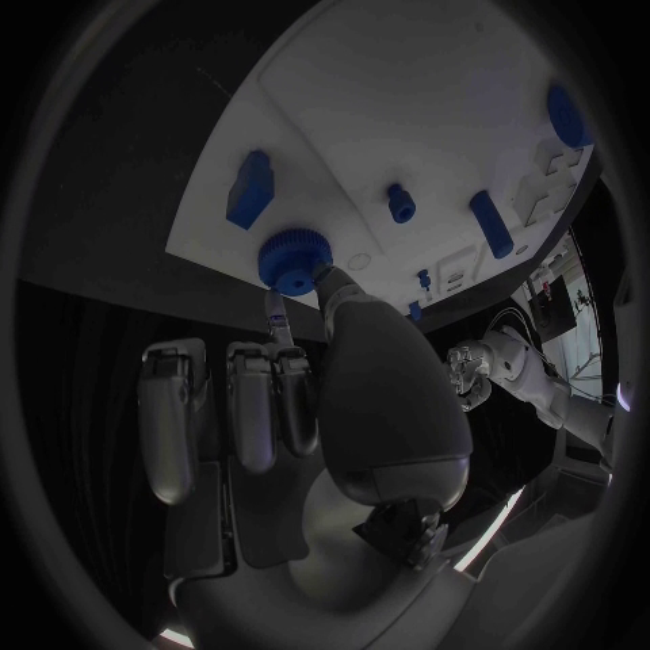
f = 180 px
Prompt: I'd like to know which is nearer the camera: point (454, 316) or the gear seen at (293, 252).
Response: gear seen at (293, 252)

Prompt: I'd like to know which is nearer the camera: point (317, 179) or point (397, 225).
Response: point (317, 179)

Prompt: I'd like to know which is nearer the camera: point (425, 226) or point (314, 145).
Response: point (314, 145)

